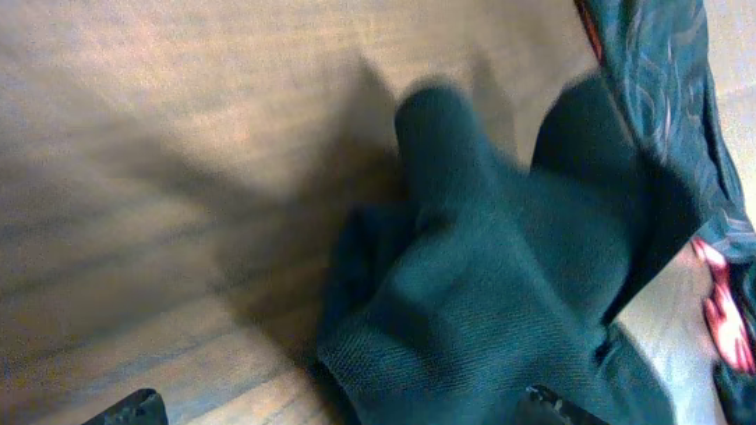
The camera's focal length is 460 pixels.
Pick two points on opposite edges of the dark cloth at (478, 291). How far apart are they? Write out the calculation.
Real span ~ 11.1 cm
Endpoints: (325, 306), (630, 278)
Span in pixels = sqrt((630 - 325)**2 + (306 - 278)**2) = 306 px
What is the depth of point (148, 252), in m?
0.119
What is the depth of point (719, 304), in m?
0.448
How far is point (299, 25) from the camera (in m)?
0.165
